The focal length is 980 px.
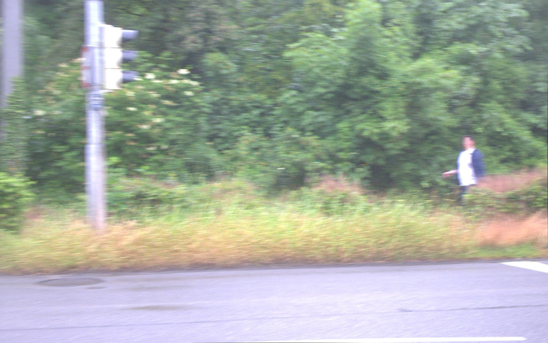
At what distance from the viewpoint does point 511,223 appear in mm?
15255

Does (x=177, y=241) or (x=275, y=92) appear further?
(x=275, y=92)

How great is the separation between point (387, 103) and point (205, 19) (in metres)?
5.29

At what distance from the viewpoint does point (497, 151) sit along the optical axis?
21.0 m

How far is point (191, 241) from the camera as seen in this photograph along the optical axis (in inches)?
504

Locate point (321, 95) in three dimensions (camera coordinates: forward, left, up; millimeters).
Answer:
(22539, -1130, 1660)

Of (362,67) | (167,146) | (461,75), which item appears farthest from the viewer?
(167,146)

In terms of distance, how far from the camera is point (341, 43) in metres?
20.7

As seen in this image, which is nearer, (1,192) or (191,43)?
(1,192)

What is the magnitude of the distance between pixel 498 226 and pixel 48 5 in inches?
1470

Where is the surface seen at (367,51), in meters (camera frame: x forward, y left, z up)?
(19.18, -1.87, 2.28)

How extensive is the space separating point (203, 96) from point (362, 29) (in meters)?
4.27

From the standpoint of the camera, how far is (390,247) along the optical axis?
1344cm

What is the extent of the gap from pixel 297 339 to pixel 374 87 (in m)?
12.7

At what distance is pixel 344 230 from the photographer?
43.9 ft

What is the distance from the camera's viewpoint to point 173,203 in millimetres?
13696

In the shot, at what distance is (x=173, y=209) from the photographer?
44.8 ft

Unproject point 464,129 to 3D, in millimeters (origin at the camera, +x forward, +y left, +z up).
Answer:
(21451, -4221, 843)

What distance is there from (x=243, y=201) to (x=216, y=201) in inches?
21.9

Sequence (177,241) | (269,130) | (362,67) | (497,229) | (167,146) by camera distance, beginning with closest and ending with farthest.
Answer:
(177,241) < (497,229) < (362,67) < (167,146) < (269,130)

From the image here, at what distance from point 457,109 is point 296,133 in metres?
3.56

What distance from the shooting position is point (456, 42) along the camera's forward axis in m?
23.0

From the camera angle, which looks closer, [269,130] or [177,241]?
[177,241]
